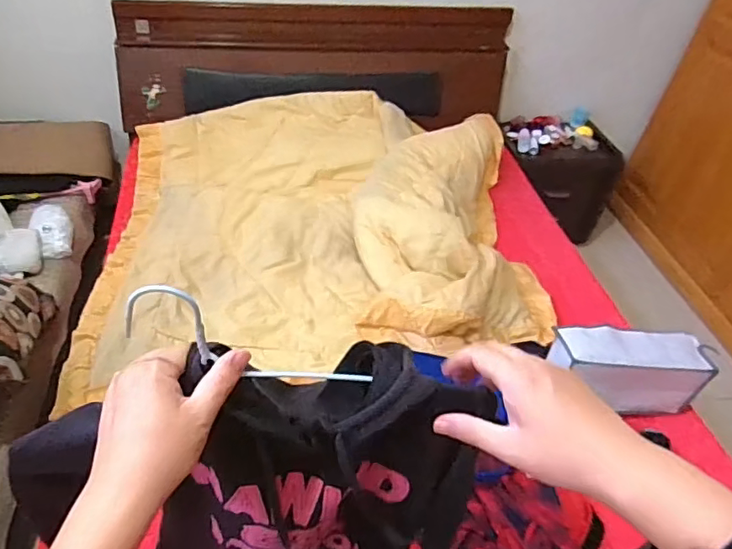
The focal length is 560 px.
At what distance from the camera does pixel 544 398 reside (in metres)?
0.436

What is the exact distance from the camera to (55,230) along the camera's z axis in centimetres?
173.4

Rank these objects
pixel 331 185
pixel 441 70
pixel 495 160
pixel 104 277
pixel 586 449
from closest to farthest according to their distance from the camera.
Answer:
pixel 586 449, pixel 104 277, pixel 331 185, pixel 495 160, pixel 441 70

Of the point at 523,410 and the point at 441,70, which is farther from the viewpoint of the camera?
the point at 441,70

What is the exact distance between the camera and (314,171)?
78.43 inches

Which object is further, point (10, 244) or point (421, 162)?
point (421, 162)

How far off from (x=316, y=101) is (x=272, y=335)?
1142 mm

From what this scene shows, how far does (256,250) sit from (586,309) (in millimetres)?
1002

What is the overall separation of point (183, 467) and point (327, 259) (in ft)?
4.433

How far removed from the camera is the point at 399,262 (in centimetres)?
165.9

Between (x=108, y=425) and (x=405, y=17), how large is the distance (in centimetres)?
229.2

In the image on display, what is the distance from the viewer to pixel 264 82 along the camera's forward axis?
2350mm

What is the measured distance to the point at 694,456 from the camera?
4.642 feet

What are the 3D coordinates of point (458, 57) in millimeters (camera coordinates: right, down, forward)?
(359, -884, 2400)

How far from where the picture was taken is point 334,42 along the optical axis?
7.826 feet

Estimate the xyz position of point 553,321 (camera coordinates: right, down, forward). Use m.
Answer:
(0.503, 0.133, 1.642)

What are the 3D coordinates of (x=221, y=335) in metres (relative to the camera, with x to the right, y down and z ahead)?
(-0.378, 0.157, 1.406)

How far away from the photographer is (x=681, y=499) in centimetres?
39.8

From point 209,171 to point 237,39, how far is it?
682mm

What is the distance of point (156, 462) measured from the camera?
366 mm

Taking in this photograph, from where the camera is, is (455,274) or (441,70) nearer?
(455,274)

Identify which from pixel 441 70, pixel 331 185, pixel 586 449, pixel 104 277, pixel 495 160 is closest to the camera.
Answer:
pixel 586 449

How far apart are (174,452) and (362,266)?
1.333 meters
